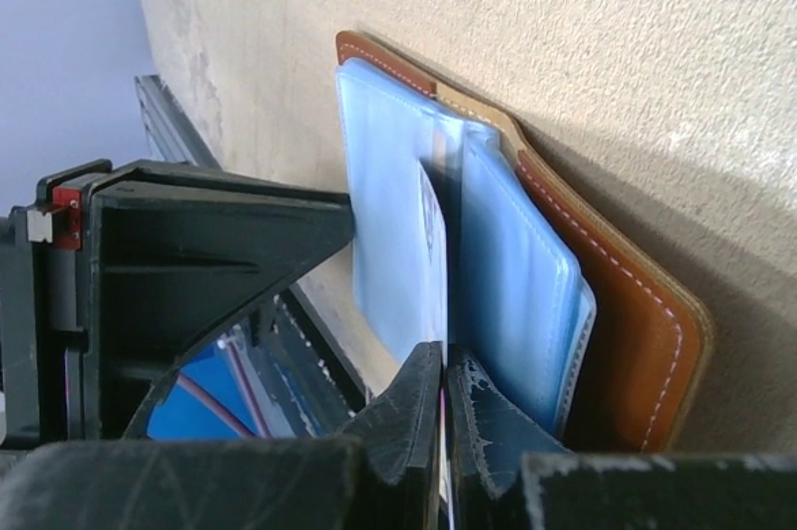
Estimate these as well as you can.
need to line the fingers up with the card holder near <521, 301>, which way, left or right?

right

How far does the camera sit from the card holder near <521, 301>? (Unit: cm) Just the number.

12.8

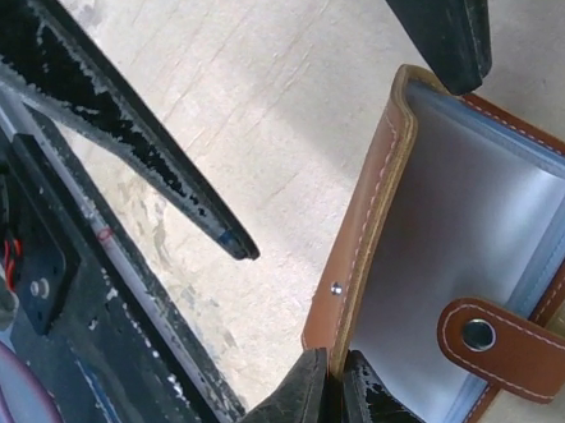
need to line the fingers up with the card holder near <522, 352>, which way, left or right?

right

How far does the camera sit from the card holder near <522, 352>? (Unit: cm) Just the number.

14.9

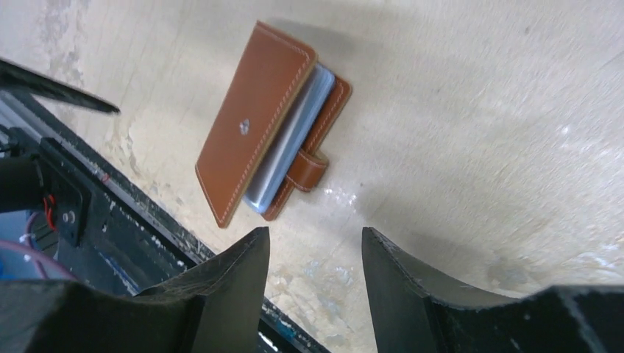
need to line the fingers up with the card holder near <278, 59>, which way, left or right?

left

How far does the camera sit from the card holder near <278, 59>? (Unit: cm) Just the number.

16.2

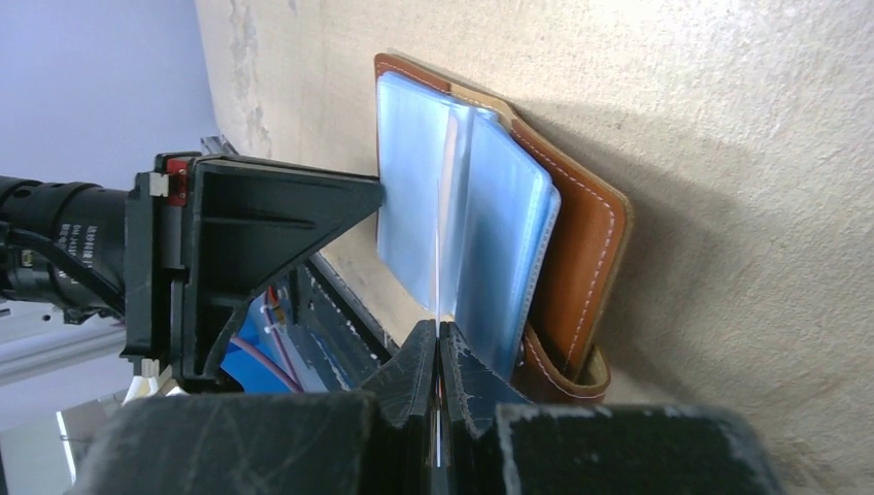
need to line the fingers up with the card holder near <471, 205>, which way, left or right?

right

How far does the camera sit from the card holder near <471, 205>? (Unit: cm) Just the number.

16.1

